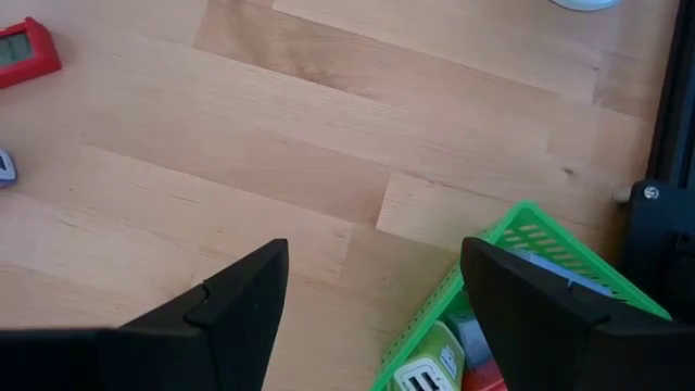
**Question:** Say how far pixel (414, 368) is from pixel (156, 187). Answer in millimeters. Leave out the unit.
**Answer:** 212

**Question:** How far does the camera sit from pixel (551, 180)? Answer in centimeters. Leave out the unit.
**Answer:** 26.7

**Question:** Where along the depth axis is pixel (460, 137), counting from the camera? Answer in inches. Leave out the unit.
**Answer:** 10.6

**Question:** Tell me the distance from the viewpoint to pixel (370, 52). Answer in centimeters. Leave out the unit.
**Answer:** 27.3

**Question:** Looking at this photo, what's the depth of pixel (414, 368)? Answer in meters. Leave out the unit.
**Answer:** 0.198

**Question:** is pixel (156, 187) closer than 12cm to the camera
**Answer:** No.

